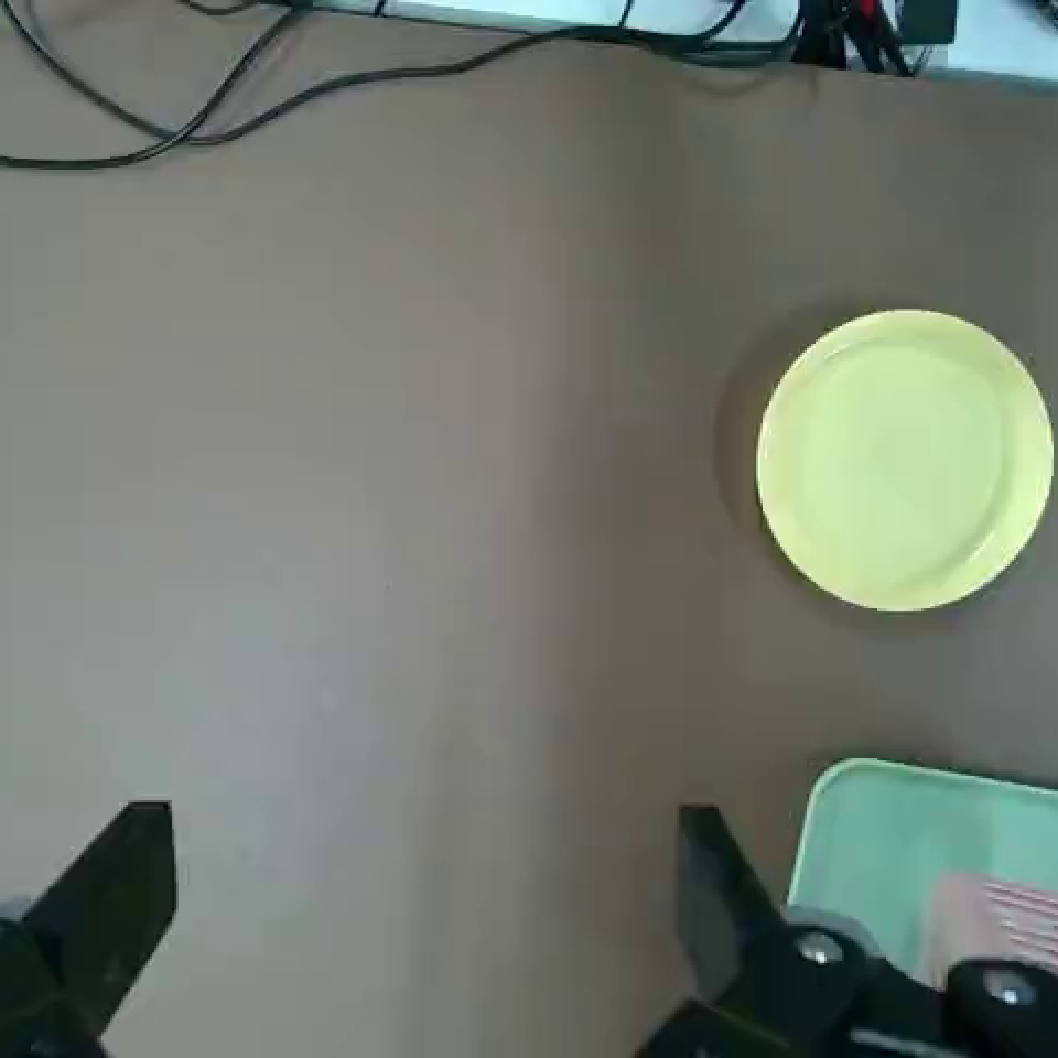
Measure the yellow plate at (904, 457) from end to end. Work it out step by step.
Actual size ~ 18.4 cm
Opposite edges: (904, 311), (904, 609)
Size in pixels = 609 - 311 = 298 px
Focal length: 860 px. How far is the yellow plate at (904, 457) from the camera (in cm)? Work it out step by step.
Distance from the camera = focal length * actual size / size in pixels = 860 * 18.4 / 298 = 53.1 cm
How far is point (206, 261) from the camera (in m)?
0.531
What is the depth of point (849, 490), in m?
0.541
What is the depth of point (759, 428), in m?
0.542
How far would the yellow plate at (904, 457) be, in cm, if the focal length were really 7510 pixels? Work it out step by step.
Distance from the camera = focal length * actual size / size in pixels = 7510 * 18.4 / 298 = 463.7 cm
